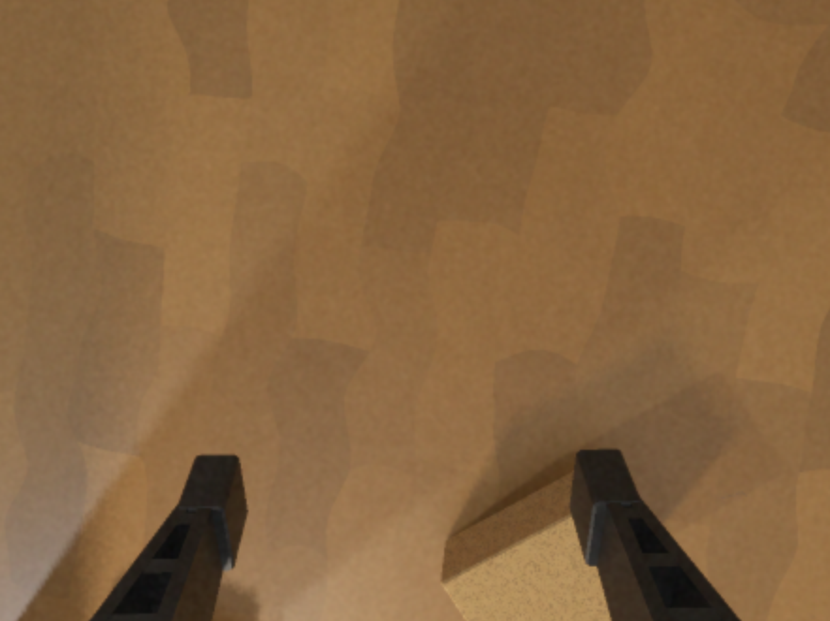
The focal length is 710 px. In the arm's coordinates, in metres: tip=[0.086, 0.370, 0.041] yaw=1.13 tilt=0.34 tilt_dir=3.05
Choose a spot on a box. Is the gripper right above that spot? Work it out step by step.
Box: pixel (526, 567)
Going straight down, the gripper lands at: (444, 336)
Offset right in the picture ≈ 0.031 m
Offset up in the picture ≈ -0.077 m
Picture right, in the arm's axes = (cos(yaw), sin(yaw)) = (cos(1.13), sin(1.13)) = (0.427, 0.904)
Picture up, in the arm's axes = (-sin(yaw), cos(yaw)) = (-0.904, 0.427)
Move = offset right * picture right + offset up * picture up = 0.031 * (0.427, 0.904) + (-0.077) * (-0.904, 0.427) = (0.083, -0.005) m
Goal = tip + move = (0.086, 0.370) + (0.083, -0.005) = (0.169, 0.365) m
Length of the move = sqrt(0.083^2 + (-0.005)^2) = 0.083 m
Lined up (within 0.02 m)? 0.083 >= 0.02, so no
